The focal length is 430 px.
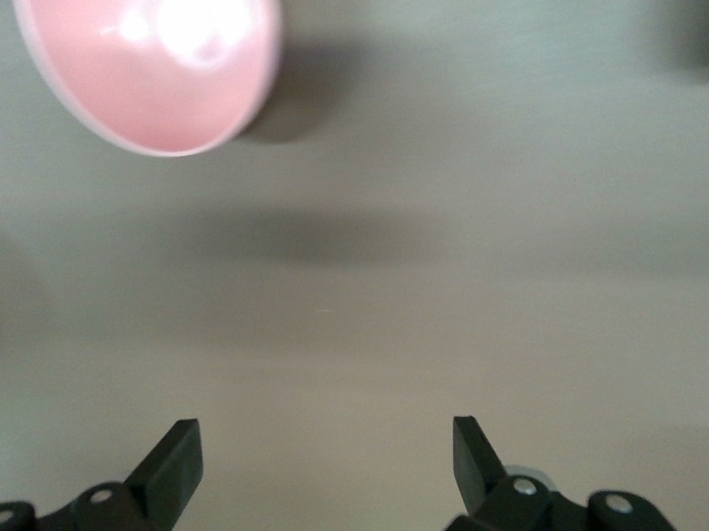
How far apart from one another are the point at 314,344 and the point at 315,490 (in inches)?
7.61

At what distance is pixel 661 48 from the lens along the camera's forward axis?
0.24 meters

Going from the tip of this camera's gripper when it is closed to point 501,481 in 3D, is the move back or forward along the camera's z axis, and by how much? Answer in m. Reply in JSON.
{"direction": "back", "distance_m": 0.055}

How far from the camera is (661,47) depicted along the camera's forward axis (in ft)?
0.80

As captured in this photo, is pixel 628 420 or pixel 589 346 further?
pixel 628 420

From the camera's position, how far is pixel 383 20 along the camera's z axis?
25.6 centimetres

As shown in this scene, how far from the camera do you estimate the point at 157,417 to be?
1.455ft

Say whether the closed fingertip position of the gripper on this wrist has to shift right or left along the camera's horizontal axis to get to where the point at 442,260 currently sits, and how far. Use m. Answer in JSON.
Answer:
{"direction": "right", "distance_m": 0.074}

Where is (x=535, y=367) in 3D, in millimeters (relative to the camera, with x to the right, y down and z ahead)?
(146, 83, 350)

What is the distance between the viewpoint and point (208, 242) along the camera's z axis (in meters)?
0.34

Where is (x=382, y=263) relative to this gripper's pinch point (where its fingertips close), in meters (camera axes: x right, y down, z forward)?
(0.030, -0.062, 0.165)

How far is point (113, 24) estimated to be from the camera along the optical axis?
0.27m

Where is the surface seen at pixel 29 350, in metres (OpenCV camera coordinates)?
(-0.330, 0.083, 0.426)

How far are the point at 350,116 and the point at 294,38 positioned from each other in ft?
0.19

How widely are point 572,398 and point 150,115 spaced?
0.39m

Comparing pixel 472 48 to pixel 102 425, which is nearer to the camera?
pixel 472 48

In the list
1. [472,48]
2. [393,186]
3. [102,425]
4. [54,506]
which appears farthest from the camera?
[54,506]

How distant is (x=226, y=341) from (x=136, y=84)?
21.6 centimetres

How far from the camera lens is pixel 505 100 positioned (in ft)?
0.87

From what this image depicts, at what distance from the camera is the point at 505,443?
389 mm

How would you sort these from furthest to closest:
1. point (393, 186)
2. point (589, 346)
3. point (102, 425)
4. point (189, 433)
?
point (102, 425), point (589, 346), point (393, 186), point (189, 433)

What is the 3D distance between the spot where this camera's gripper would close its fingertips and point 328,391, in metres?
0.24

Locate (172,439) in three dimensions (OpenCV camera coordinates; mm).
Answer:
(-57, 53, 131)

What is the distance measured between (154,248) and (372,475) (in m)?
0.30

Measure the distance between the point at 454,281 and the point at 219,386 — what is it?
0.807 ft

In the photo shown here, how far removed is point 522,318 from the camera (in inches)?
13.05

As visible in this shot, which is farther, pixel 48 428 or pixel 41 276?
pixel 48 428
